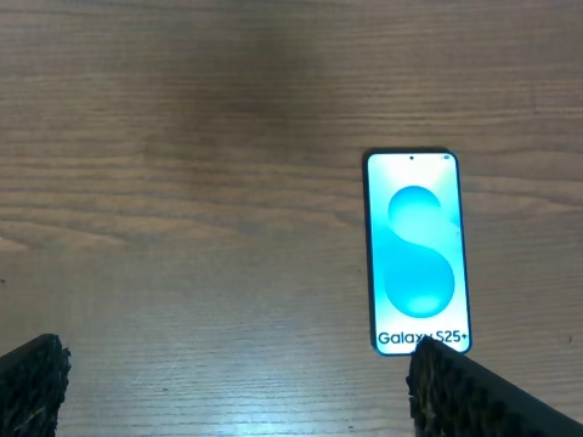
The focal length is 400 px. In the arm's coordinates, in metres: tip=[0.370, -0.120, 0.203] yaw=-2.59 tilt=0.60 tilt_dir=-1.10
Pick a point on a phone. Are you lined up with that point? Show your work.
Phone: at (415, 248)
Spot straight below the gripper: (224, 302)
Offset right in the picture ≈ 0.147 m
Offset up in the picture ≈ 0.042 m
Picture right, in the arm's axes = (cos(yaw), sin(yaw)) = (cos(-2.59), sin(-2.59)) = (-0.852, -0.524)
Picture up, in the arm's axes = (-sin(yaw), cos(yaw)) = (0.524, -0.852)
Move = offset right × picture right + offset up × picture up = 0.147 × (-0.852, -0.524) + 0.042 × (0.524, -0.852) = (-0.103, -0.113) m
Target = tip + move = (0.370, -0.120) + (-0.103, -0.113) = (0.267, -0.233) m
Distance to move = √((-0.103)² + (-0.113)²) = 0.153 m
Lined up (within 0.02 m)? 0.153 ≥ 0.02, so no
